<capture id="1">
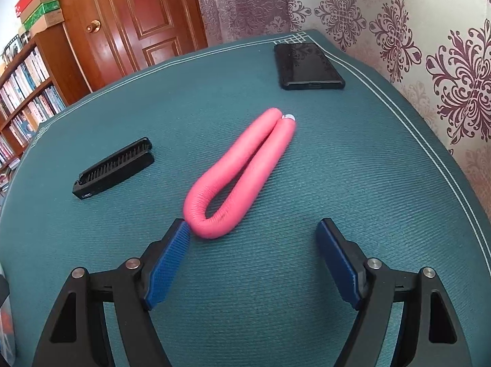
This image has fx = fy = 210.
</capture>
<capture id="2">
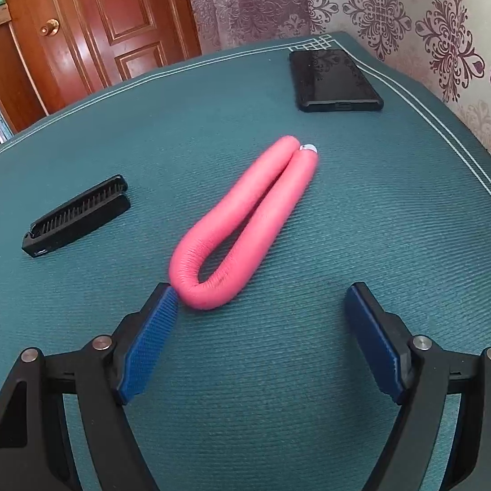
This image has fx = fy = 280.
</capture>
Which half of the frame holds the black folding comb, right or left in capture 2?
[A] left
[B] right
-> A
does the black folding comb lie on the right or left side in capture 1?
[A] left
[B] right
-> A
